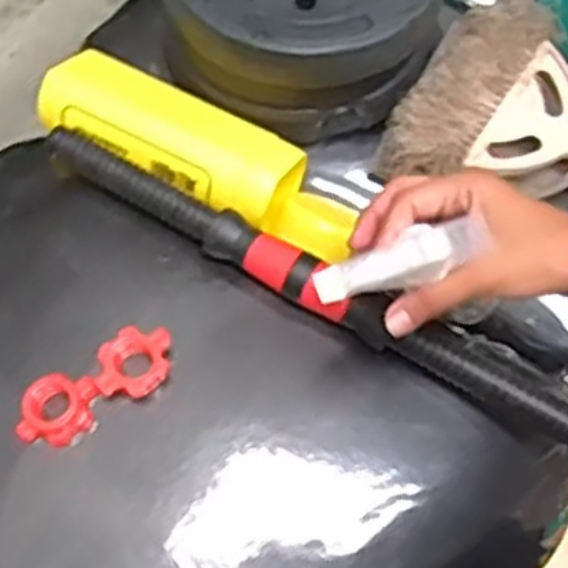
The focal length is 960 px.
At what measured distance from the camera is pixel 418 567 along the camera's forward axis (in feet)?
1.879

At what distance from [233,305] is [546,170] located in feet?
0.807

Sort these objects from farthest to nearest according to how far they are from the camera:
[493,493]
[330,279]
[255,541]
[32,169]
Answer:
1. [255,541]
2. [32,169]
3. [493,493]
4. [330,279]

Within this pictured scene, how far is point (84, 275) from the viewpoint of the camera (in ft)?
2.128

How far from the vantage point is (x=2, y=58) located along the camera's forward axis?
4.563ft

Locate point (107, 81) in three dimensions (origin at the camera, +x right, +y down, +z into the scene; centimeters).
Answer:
(-12.1, -13.9, 66.4)

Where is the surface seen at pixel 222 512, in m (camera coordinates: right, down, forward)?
(-0.057, 0.213, 0.898)

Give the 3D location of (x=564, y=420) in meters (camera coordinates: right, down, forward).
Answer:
(0.168, 0.082, 0.570)

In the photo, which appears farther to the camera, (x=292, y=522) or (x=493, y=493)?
(x=292, y=522)

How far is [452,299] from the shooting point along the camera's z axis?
0.489 metres

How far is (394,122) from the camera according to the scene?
2.118 feet

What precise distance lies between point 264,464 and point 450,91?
410 millimetres

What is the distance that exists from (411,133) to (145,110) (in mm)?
180

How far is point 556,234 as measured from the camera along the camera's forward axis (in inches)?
19.01

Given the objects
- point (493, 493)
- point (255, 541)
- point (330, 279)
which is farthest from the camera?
point (255, 541)

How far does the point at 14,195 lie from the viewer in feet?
2.173

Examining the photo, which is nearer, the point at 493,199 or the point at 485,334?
the point at 493,199

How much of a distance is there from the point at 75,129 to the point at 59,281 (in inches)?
4.08

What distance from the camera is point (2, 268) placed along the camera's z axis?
65.2cm

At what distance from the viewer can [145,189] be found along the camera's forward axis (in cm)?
63.7

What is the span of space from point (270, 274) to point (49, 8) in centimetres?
97.5

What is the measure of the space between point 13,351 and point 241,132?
21.2 centimetres

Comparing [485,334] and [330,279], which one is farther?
[485,334]
